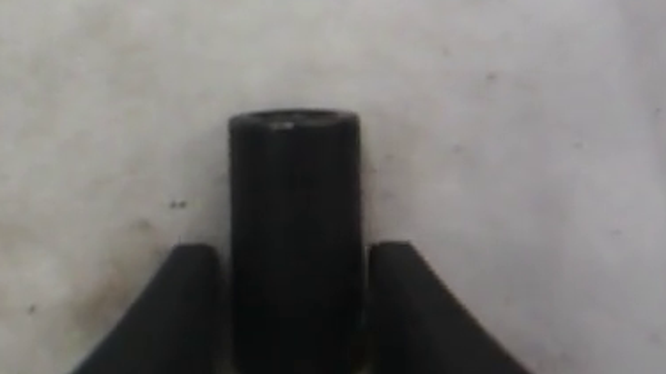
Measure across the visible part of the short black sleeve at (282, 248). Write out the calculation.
Real size ≈ 1.8 cm
Endpoints: (230, 249), (364, 247)
Size in pixels = √((364 - 230)² + (249 - 247)²) = 134 px
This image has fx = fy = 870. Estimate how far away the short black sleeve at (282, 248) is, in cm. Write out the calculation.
Depth = focal length · real size / size in pixels = 870 · 1.8 / 134 = 11.7 cm
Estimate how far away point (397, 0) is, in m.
0.126
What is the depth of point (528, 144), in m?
0.129
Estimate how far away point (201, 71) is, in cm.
12.3
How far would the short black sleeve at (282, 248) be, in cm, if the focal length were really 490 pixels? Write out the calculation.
Depth = focal length · real size / size in pixels = 490 · 1.8 / 134 = 6.6 cm
